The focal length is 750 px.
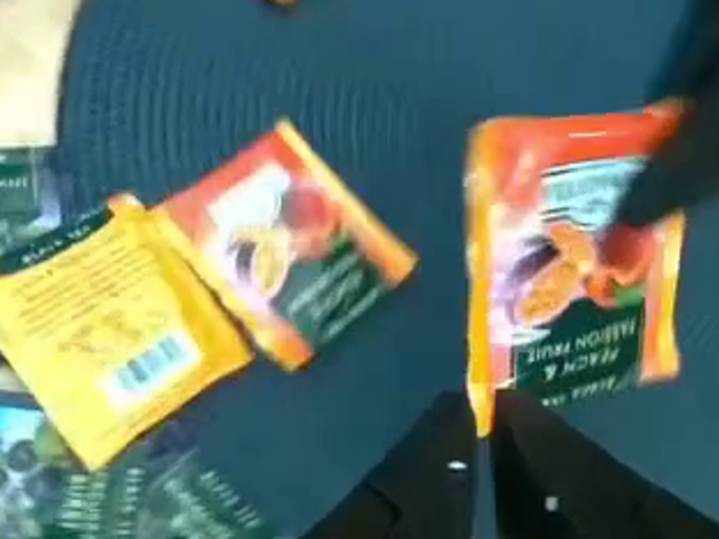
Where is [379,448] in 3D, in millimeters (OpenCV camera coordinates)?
(7, 63, 263)

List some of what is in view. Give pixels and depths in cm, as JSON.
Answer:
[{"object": "yellow sachet", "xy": [109, 323], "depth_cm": 24.9}]

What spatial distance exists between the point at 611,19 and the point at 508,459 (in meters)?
0.336

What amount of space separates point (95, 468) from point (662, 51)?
0.320 meters

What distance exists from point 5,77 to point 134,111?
1.80 inches

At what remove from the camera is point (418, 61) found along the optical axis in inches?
12.87

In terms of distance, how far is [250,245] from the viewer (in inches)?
10.78

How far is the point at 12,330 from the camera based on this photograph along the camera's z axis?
24.0cm

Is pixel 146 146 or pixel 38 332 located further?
pixel 146 146

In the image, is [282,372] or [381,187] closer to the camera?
[282,372]

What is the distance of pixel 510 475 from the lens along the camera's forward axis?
0.272 ft

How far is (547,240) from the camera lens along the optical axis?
0.574 feet

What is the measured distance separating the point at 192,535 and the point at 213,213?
0.112 m

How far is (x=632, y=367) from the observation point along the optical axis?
193 millimetres

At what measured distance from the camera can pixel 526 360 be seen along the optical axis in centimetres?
18.0

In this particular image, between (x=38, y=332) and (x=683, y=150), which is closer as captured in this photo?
(x=683, y=150)

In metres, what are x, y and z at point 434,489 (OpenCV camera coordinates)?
(0.007, 0.022, 0.073)

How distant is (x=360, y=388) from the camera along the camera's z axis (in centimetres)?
26.9
